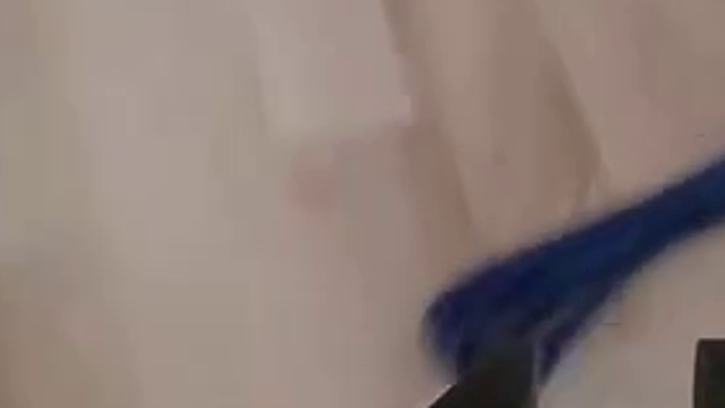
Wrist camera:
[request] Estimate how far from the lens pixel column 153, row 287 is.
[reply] 22.5 cm.
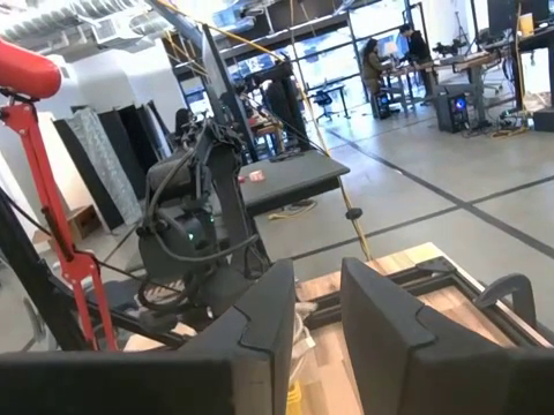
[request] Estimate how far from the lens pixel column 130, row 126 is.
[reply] 575.6 cm.
